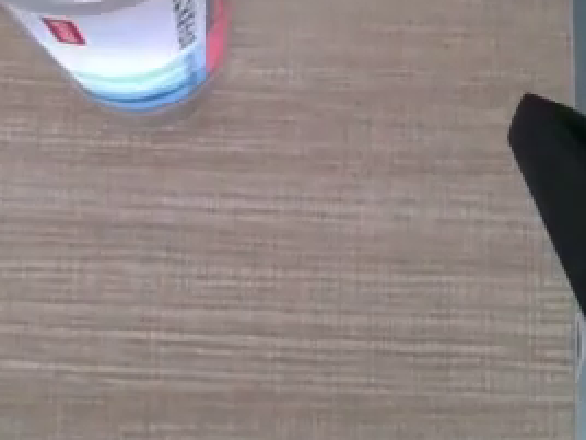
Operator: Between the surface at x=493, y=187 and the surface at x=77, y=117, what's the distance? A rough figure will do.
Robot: Measured point to point, the surface at x=493, y=187 and the surface at x=77, y=117 are 6 inches apart.
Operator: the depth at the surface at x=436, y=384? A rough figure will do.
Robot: Along the camera's viewing axis, the surface at x=436, y=384 is 11 inches out.
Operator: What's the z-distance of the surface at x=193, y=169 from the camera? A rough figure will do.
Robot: Relative to the camera, the surface at x=193, y=169 sits at a depth of 11 inches.
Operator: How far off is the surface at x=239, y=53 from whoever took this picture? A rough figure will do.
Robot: The estimated depth of the surface at x=239, y=53 from the camera is 11 inches.
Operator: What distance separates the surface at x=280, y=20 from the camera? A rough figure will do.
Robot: The estimated depth of the surface at x=280, y=20 from the camera is 11 inches.
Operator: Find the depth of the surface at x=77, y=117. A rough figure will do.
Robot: From the lens, the surface at x=77, y=117 is about 10 inches away.
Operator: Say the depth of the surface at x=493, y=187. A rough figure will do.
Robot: The surface at x=493, y=187 appears at a camera distance of 11 inches.
